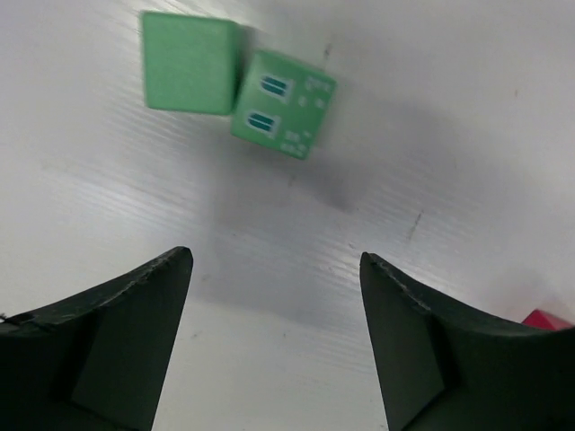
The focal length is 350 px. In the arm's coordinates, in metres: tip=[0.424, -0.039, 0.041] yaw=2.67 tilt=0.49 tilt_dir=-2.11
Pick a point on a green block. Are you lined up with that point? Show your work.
Green block: at (286, 93)
Spot straight below the gripper: (273, 233)
Error right in the picture ~ 0.005 m
Error up in the picture ~ 0.067 m
Picture right, in the arm's axes = (cos(yaw), sin(yaw)) = (cos(2.67), sin(2.67)) = (-0.891, 0.454)
Picture up, in the arm's axes = (-sin(yaw), cos(yaw)) = (-0.454, -0.891)
Move = error right * picture right + error up * picture up = 0.005 * (-0.891, 0.454) + 0.067 * (-0.454, -0.891) = (-0.035, -0.057) m
New position = tip + move = (0.424, -0.039) + (-0.035, -0.057) = (0.389, -0.096) m
Length of the move = sqrt((-0.035)**2 + (-0.057)**2) = 0.067 m
Lined up (within 0.02 m)? 0.067 >= 0.02, so no
